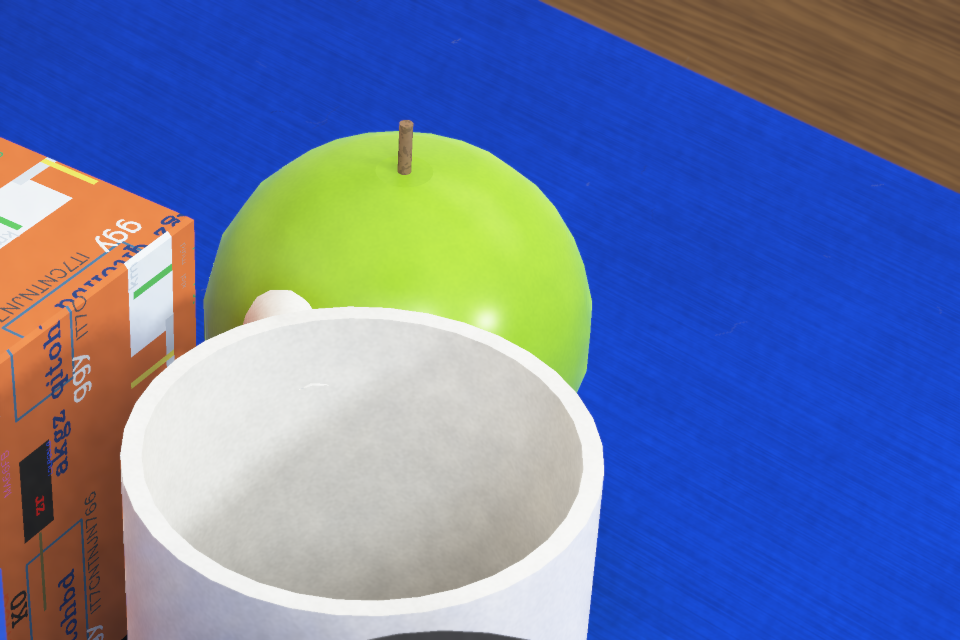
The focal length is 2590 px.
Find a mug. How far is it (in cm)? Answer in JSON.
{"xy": [358, 483], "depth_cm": 42.0}
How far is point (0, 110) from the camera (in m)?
0.600
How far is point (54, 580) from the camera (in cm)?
43.4
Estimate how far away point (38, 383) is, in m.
0.408
